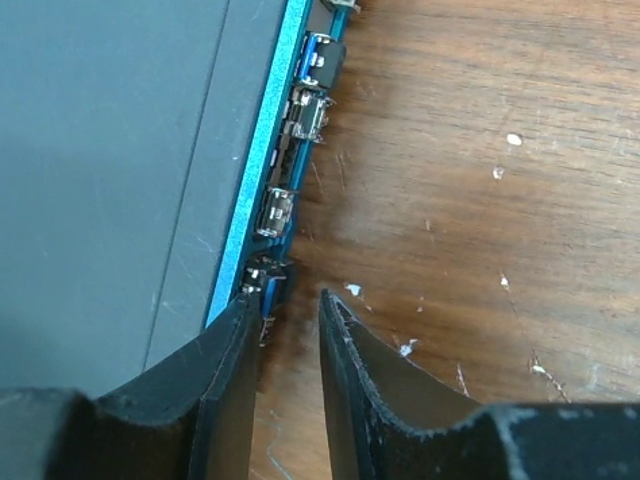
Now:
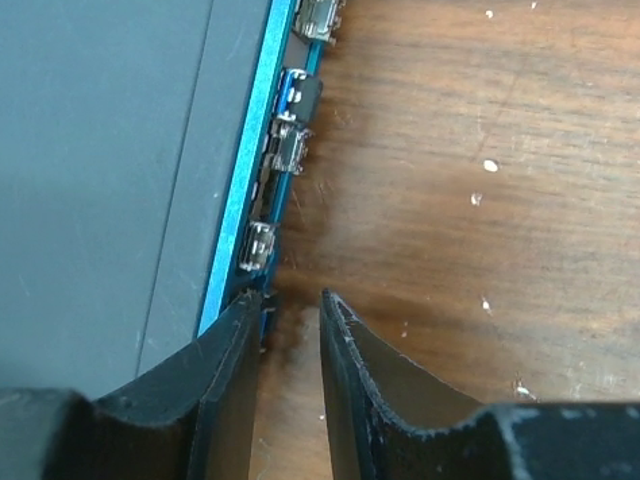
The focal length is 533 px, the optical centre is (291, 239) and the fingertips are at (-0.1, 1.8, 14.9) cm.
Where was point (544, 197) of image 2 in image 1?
[568, 172]
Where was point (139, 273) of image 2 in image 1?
[157, 235]
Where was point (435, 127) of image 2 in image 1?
[458, 99]
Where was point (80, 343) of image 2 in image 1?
[96, 305]
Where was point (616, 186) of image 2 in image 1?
out of view
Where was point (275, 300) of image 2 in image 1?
[290, 270]
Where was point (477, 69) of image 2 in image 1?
[504, 40]
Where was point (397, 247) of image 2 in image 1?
[415, 220]
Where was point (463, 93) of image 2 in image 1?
[489, 65]
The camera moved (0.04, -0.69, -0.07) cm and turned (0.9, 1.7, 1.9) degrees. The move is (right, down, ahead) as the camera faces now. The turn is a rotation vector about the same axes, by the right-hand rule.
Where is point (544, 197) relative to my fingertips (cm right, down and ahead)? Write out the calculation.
In image 1: (568, 172)
Lens distortion: small
Corrected for the turn = (568, 172) rotated by (-0.9, -1.7, -1.9) degrees = (546, 173)
Parallax in y = 173 − 197 = -24 px
Pixels from centre = 173 − 239 = -66 px
Depth = (focal length × move down − pixels from centre × move ahead) ÷ parallax = (533 × (-0.69) − (-66) × (-0.07)) ÷ (-24) = (-367.77 − 4.62) ÷ (-24) = -372.39 ÷ (-24) = 15.5 cm
Right of the camera = (x − centre x) × depth ÷ focal length = (544 − 291) × 15.5 ÷ 533 = 7.4 cm
Down from the camera = (y − centre y) × depth ÷ focal length = (197 − 239) × 15.5 ÷ 533 = -1.2 cm
From the fingertips = (right, down, depth) − fingertips = (7.4, -1.2, 15.5) − (-0.1, 1.8, 14.9) = (7.5, -3.0, 0.6) cm
Between the fingers? no
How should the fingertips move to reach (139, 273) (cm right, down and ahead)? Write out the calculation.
In image 1: (157, 235)
Lens distortion: small
Corrected for the turn = (157, 235) rotated by (-0.9, -1.7, -1.9) degrees = (140, 248)
Parallax in y = 248 − 273 = -25 px
Pixels from centre = 248 − 239 = 9 px
Depth = (focal length × move down − pixels from centre × move ahead) ÷ parallax = (533 × (-0.69) − 9 × (-0.07)) ÷ (-25) = (-367.77 − (-0.63)) ÷ (-25) = -367.14 ÷ (-25) = 14.7 cm
Right of the camera = (x − centre x) × depth ÷ focal length = (139 − 291) × 14.7 ÷ 533 = -4.2 cm
Down from the camera = (y − centre y) × depth ÷ focal length = (273 − 239) × 14.7 ÷ 533 = 0.9 cm
From the fingertips = (right, down, depth) − fingertips = (-4.2, 0.9, 14.7) − (-0.1, 1.8, 14.9) = (-4.1, -0.9, -0.2) cm
Between the fingers? maybe
